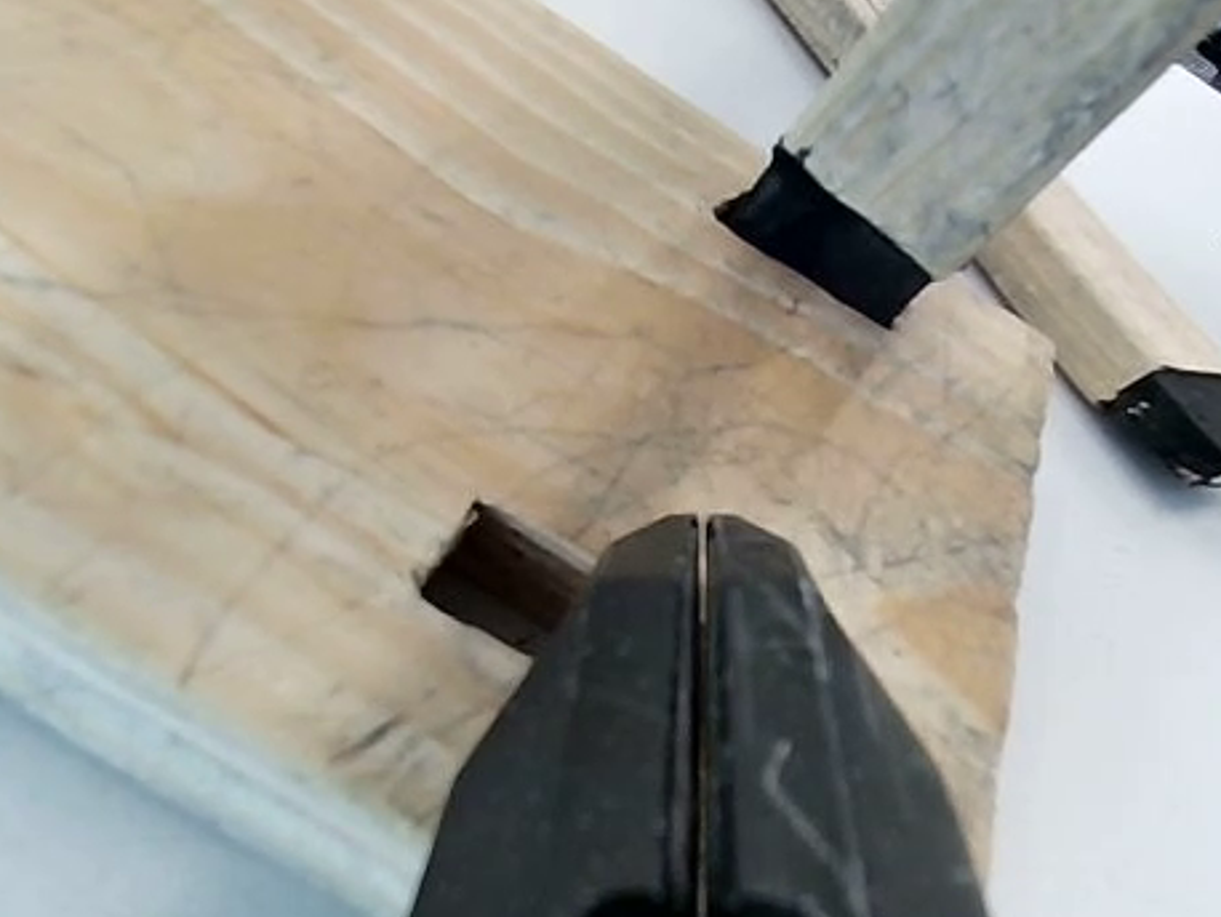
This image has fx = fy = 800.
Would a gripper starting at the left edge of the image have less or more risk of hitting the black cap at (841,233) than one at the right edge?
less
With x increasing rightward, is the step dx from the image centre to the black cap at (841,233) positive?
yes
